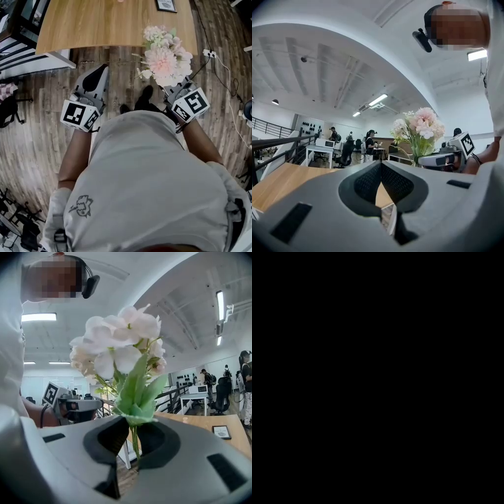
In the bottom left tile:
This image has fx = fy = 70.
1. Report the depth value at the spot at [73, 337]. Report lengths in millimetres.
2730 millimetres
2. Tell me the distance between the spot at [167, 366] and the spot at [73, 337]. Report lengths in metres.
7.09 metres
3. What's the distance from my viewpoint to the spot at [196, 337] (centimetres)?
268 centimetres
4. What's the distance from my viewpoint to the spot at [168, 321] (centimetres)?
214 centimetres
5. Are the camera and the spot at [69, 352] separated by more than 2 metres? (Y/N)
Y
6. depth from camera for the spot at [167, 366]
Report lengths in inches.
241 inches
